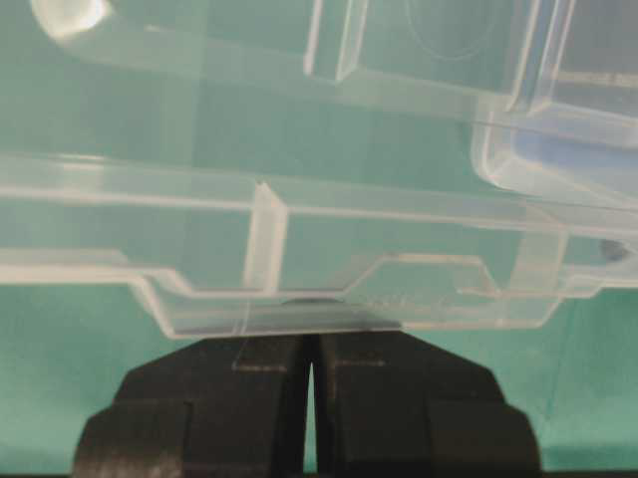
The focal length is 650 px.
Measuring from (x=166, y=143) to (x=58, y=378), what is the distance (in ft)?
0.45

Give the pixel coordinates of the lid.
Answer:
(300, 259)

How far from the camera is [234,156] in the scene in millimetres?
325

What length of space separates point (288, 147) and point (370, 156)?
4.4 cm

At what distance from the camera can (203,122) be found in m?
0.32

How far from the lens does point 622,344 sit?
0.42 metres

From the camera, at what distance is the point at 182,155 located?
1.047 ft

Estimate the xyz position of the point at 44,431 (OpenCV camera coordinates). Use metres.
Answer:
(-0.144, 0.098, 0.344)

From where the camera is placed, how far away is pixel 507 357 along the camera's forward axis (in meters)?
0.41

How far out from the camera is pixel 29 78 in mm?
294

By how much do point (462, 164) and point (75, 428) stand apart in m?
0.25

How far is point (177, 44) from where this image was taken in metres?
0.30

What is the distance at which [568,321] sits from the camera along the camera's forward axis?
16.11 inches

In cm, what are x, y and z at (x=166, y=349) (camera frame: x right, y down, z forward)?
(-7.9, 5.4, 34.5)

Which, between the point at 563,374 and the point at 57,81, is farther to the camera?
the point at 563,374

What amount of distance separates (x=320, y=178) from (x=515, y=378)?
188 mm
